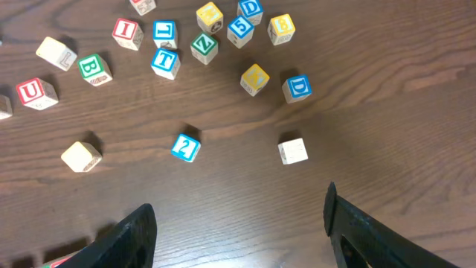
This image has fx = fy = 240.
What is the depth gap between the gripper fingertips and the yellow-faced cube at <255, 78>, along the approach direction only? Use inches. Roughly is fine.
11 in in the pointing direction.
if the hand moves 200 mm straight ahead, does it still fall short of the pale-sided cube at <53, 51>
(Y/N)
Y
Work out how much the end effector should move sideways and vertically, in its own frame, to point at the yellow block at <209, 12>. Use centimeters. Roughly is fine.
The gripper should go 4 cm left and 9 cm up.
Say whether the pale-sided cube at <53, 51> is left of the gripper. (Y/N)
Y
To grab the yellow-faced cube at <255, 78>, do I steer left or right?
Should be right.
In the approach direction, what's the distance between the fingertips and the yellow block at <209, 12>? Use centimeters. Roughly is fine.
Looks like 33 cm.
